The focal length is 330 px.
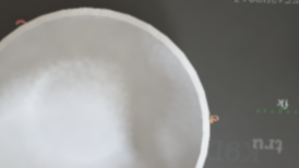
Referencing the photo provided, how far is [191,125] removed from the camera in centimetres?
17.3

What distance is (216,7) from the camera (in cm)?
19.2

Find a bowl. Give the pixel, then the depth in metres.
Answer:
(84, 126), 0.182 metres

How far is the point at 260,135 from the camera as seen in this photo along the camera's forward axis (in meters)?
0.21

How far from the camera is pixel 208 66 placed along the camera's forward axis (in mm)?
196

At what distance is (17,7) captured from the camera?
169 millimetres

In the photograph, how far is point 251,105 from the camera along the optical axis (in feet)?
0.67

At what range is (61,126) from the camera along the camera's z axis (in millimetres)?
180

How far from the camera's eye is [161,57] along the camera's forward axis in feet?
0.55
